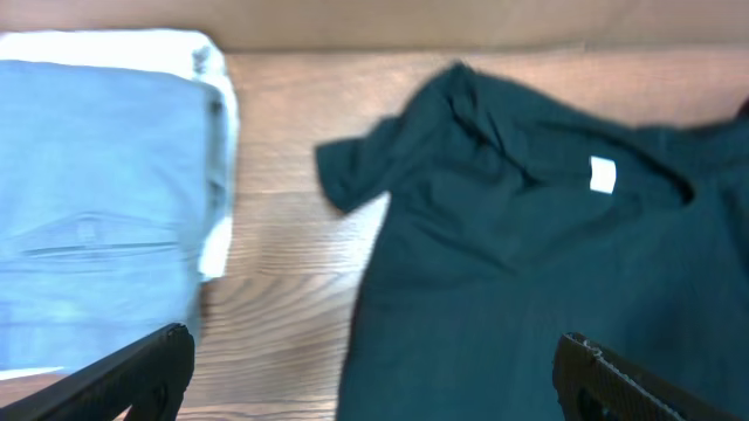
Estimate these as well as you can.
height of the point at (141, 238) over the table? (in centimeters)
9.5 cm
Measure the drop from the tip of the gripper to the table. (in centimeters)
30.9 cm
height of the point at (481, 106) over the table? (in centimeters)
2.8 cm
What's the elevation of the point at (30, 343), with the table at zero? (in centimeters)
6.8 cm
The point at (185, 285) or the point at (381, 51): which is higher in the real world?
the point at (185, 285)
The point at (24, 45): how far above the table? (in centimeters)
5.7 cm
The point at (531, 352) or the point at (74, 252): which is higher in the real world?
the point at (74, 252)
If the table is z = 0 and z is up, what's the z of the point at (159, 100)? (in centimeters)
11.0 cm
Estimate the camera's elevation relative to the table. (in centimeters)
40.8 cm
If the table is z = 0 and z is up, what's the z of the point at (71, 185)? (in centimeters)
10.2 cm
